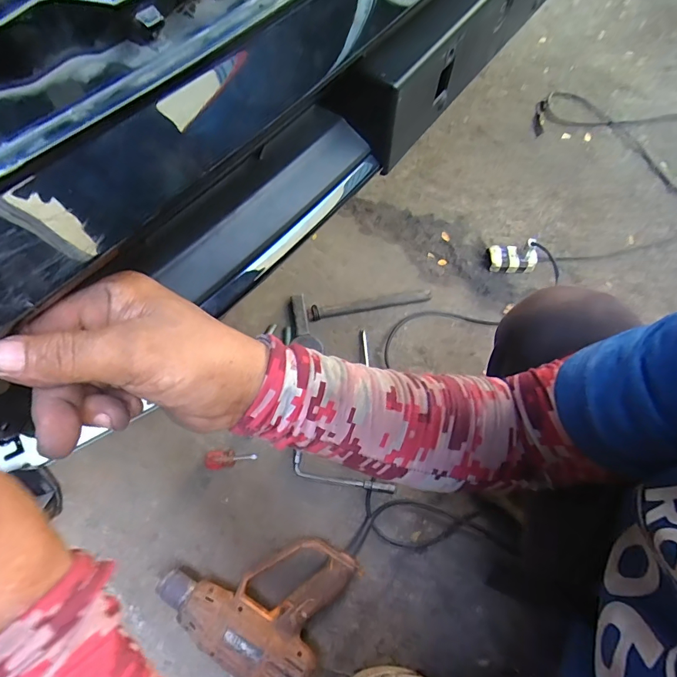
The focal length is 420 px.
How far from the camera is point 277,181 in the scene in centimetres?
31.6

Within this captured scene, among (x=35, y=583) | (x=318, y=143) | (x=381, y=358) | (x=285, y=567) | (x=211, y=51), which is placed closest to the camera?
(x=35, y=583)

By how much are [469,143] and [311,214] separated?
766 millimetres

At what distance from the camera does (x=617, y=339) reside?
0.279 meters

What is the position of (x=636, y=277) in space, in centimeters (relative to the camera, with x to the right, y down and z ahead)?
(57.0, -11.8, 80.0)

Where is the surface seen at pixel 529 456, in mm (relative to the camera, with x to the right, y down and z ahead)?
(140, 86, 306)

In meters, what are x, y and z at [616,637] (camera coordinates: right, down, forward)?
(0.168, 0.181, 0.253)

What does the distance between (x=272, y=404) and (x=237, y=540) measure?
505 mm

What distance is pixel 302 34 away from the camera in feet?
0.709

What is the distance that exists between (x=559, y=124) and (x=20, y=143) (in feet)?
3.454

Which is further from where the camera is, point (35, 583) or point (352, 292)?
point (352, 292)

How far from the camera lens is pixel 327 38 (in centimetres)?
22.6

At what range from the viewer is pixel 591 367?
0.271 metres

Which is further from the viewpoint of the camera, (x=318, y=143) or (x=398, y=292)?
(x=398, y=292)

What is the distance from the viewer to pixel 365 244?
82.7cm

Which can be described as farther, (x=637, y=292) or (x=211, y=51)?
(x=637, y=292)

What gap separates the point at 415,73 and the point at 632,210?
0.769 metres

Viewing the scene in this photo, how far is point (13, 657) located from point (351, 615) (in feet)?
1.788

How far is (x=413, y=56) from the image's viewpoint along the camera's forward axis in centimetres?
32.8

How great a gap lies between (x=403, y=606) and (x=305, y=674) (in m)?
0.162

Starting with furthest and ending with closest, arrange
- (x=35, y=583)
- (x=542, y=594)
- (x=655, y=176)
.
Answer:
(x=655, y=176) > (x=542, y=594) > (x=35, y=583)

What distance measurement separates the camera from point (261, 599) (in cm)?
59.7

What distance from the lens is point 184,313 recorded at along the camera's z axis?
20.9 centimetres
